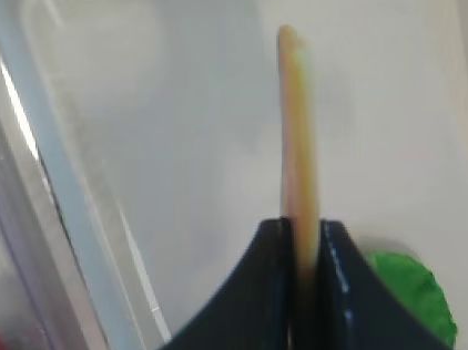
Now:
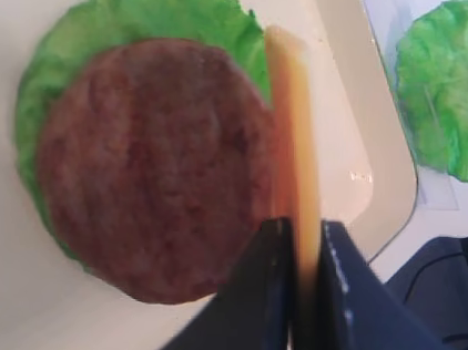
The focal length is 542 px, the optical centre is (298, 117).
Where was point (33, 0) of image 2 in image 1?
hidden
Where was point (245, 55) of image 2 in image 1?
[421, 301]
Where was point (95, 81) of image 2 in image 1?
out of view
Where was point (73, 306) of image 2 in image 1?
out of view
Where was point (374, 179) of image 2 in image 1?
out of view
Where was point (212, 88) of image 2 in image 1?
out of view
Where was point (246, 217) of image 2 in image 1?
out of view
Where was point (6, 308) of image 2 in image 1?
out of view
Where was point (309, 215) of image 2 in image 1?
moved
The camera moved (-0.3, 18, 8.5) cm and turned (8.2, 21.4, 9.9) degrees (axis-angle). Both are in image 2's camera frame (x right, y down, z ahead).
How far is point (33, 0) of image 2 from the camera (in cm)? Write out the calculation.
Match in image 1: hidden, so can't triangulate
Depth: about 19.7 cm
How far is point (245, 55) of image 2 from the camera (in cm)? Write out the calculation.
Match in image 1: (421, 301)
Lens distortion: small
Corrected for the turn = (421, 301) rotated by (-8.2, -21.4, -9.9) degrees = (256, 379)
Disparity in y = 379 - 55 = 324 px
Pixels from centre = 379 - 117 = 262 px
Depth = (focal length * move down - pixels from centre * move ahead) / disparity = (542 * 18 - 262 * 8.5) / 324 = (9756 - 2227) / 324 = 7529 / 324 = 23.2 cm
